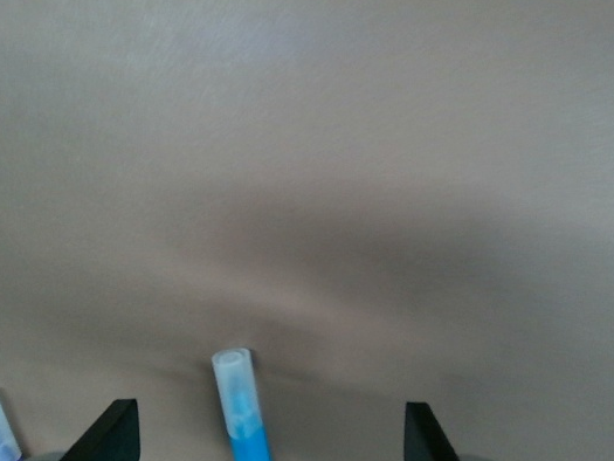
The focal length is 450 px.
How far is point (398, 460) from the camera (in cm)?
20.4
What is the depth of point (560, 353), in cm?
19.0
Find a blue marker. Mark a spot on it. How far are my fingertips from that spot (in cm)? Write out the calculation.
Where the fingertips would meet: at (277, 413), depth ≈ 16.4 cm
Blue marker: at (232, 364), depth ≈ 18.7 cm
Forward = object depth - fingertip depth = 18.7 - 16.4 = 2.3 cm
Right of the fingertips ≈ -2.0 cm
Down from the fingertips ≈ -1.2 cm
Distance = √(forward² + right² + down²) = √(2.3² + (-2.0)² + (-1.2)²) = 3.3 cm
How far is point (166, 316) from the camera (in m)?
0.188
